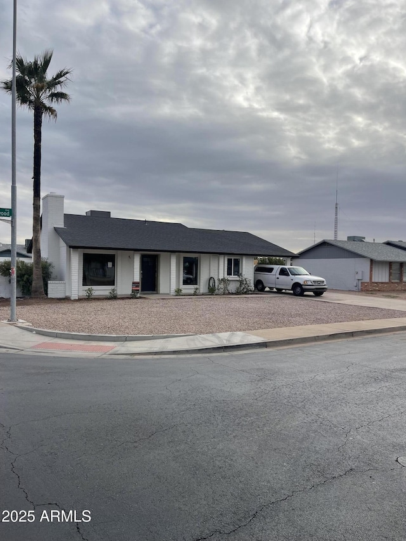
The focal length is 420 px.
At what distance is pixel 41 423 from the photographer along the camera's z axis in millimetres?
5172

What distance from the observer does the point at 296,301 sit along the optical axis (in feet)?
74.8

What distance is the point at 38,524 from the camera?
3172mm

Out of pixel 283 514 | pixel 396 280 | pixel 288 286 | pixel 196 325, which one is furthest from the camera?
pixel 396 280

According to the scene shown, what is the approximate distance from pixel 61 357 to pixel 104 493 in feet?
20.3

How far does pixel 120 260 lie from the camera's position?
23812 millimetres

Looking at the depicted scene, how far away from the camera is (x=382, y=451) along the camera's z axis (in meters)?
4.53

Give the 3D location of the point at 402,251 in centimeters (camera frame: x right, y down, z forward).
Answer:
(1938, -185, 4119)

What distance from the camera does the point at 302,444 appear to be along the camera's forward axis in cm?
466

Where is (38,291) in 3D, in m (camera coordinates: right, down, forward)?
(-8.52, 1.08, 21.94)

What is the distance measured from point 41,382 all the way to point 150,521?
4481 mm

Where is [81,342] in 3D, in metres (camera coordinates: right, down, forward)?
(-3.16, 1.88, 11.04)

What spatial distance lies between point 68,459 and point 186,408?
76.1 inches

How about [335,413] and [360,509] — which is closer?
[360,509]

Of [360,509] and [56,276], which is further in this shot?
[56,276]

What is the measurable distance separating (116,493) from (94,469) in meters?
0.51

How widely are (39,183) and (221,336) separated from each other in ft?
46.7

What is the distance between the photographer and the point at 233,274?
28.0m

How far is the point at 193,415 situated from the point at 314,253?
3678 cm

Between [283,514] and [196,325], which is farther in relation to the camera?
[196,325]

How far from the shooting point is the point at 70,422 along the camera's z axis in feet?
17.0

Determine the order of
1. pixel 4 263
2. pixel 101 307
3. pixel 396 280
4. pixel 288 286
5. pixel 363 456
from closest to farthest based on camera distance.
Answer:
pixel 363 456 < pixel 101 307 < pixel 4 263 < pixel 288 286 < pixel 396 280

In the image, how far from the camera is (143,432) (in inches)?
193
